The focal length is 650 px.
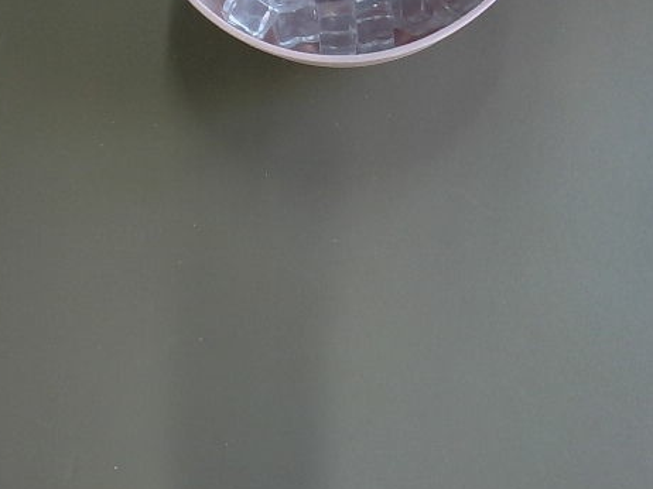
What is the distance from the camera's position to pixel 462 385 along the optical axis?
38.4 centimetres

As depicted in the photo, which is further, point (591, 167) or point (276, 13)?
point (591, 167)

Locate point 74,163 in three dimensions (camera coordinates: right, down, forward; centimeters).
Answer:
(-15.7, -5.0, 39.8)

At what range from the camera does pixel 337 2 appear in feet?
1.090

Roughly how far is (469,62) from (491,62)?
0.012 metres

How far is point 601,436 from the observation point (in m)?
0.380

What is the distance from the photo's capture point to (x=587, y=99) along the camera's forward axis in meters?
0.377

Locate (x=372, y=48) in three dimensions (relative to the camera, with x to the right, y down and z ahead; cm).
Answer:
(2.3, -9.9, 32.6)

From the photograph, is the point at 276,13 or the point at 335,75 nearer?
the point at 276,13

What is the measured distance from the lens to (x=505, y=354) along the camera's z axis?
38.2 cm

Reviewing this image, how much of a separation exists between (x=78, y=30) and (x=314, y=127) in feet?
0.530

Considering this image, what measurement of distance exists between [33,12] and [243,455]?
11.98 inches

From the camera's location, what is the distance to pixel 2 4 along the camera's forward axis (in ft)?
1.311

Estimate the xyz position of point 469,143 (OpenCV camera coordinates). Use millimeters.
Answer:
(83, -59, 382)

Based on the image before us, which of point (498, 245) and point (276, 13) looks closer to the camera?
point (276, 13)

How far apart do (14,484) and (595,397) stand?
1.148 ft

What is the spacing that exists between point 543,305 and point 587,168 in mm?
82

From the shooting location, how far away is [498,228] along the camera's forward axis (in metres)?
0.382

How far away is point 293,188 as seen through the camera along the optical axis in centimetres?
38.9

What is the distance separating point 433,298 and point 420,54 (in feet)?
0.472

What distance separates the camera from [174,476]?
396 millimetres
